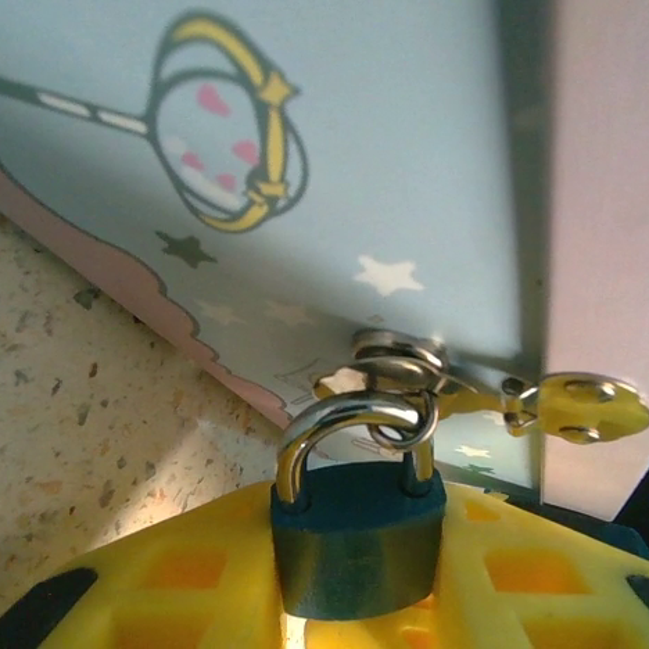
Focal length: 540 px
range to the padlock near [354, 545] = 7.1 cm
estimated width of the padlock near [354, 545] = 2.5 cm
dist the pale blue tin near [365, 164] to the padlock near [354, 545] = 5.1 cm
